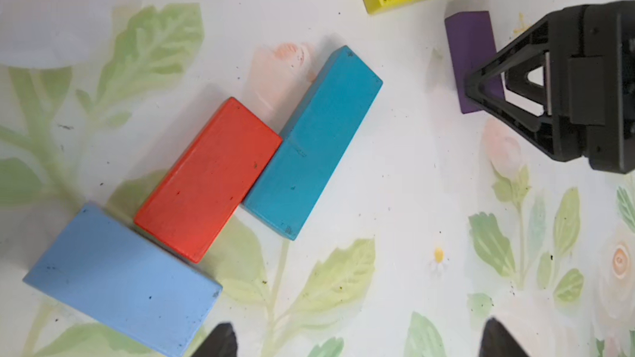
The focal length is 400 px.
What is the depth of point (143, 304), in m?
0.151
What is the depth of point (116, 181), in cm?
16.4
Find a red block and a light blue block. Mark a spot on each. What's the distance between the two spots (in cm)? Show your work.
Red block: pixel (186, 212), depth ≈ 16.4 cm
Light blue block: pixel (107, 271), depth ≈ 14.6 cm
Gap across the image ≈ 2.7 cm
Depth gap = 16.4 − 14.6 = 1.8 cm
Straight-line distance = √(gap across the image² + depth gap²) = √(2.7² + 1.8²) = 3.2 cm
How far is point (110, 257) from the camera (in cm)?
14.8
